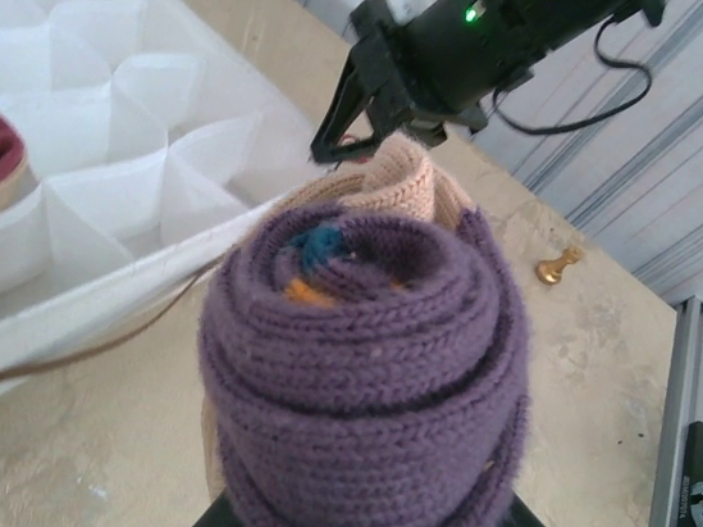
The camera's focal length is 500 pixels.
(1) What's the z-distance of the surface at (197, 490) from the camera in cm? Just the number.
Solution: 28.5
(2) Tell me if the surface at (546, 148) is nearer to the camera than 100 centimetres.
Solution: Yes
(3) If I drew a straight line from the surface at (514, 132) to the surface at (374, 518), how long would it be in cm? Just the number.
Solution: 66.8
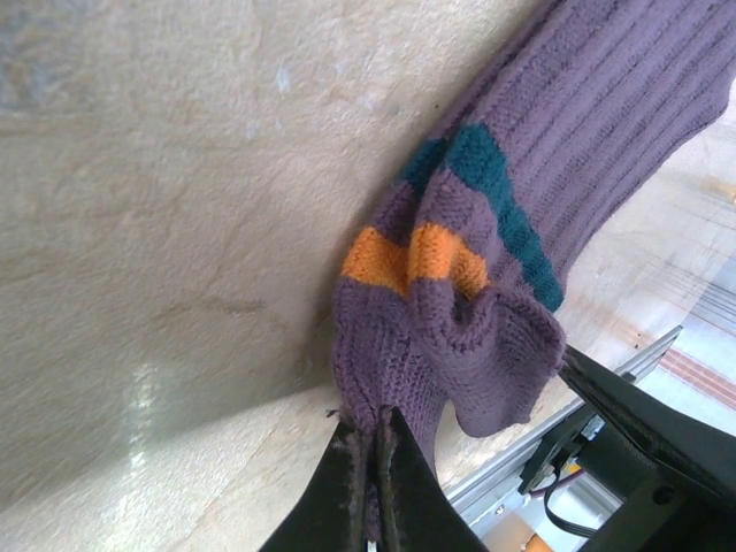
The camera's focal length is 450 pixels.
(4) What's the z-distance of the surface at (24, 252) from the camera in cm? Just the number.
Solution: 5.1
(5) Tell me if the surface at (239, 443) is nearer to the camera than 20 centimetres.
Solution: Yes
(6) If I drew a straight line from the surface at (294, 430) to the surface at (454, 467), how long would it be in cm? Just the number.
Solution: 14.6
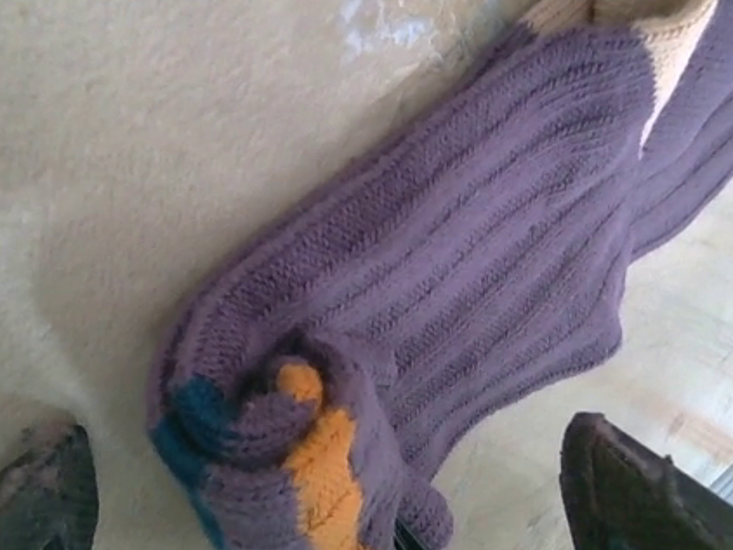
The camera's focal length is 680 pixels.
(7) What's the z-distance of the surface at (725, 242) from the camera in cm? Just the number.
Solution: 28.4
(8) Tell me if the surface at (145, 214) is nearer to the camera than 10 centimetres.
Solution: Yes
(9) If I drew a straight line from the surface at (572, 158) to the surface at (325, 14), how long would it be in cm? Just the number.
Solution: 5.3
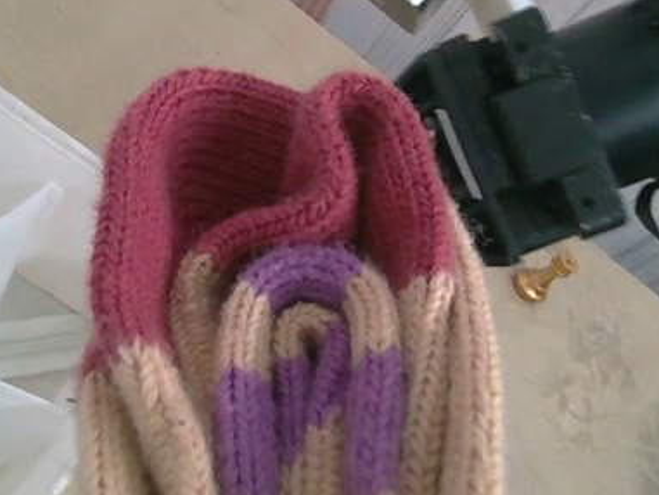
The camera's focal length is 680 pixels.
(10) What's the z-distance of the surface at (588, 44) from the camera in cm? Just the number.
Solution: 20.1
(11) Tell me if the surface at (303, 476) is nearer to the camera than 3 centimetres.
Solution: No
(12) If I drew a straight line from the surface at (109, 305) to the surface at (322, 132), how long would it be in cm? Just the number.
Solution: 3.1
